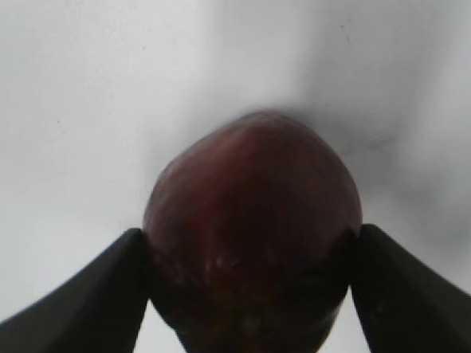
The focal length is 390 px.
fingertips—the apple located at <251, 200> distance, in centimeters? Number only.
3.0

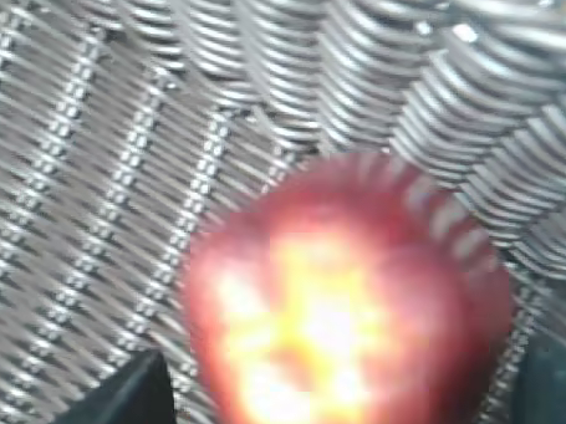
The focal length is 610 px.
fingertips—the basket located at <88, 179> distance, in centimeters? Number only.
11.6

